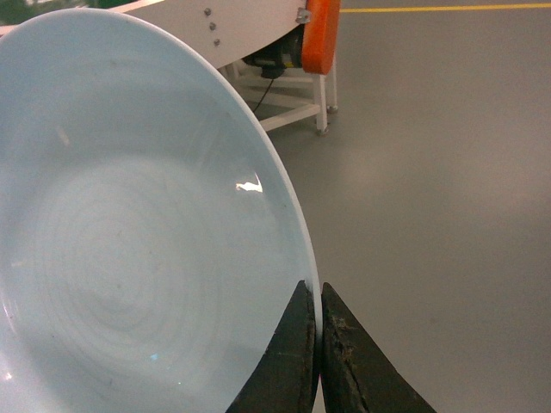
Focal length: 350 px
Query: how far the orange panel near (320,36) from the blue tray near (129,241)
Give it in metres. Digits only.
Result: 1.294
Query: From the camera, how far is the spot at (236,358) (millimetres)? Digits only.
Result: 118
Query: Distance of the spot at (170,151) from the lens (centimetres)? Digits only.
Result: 12.1
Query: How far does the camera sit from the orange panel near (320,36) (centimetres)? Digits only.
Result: 123.0
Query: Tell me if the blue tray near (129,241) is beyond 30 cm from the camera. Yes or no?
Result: No.
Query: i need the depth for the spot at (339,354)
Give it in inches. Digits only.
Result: 2.9
